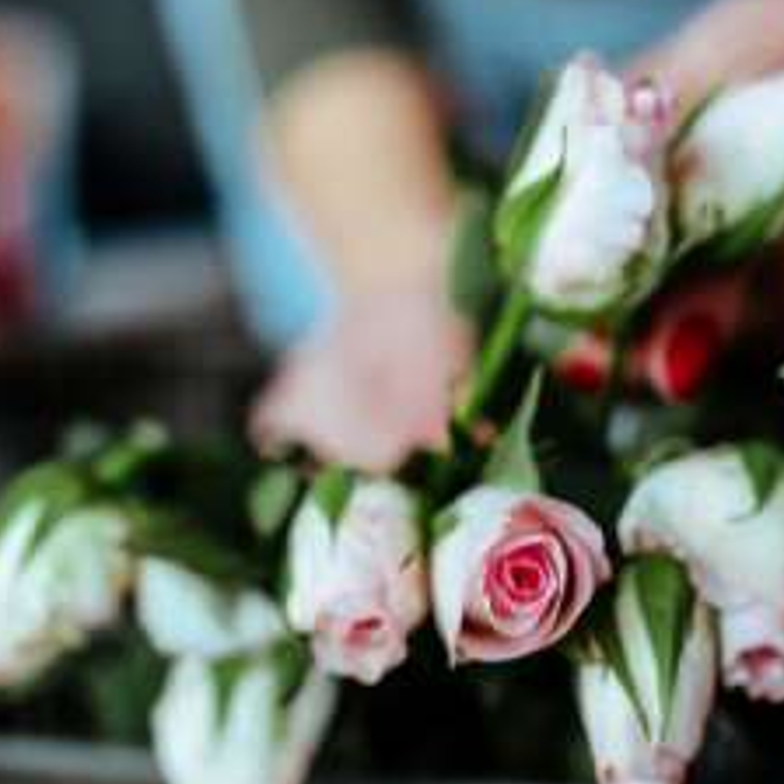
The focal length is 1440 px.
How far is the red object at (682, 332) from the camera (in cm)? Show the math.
Edges: (738, 276), (665, 400)
Real span ≈ 3.3 cm
Span in the image = √((738 − 665)² + (400 − 276)²) = 144 px
Distance from the camera = focal length × real span ÷ span in the image = 1440 × 3.3 ÷ 144 = 33.0 cm
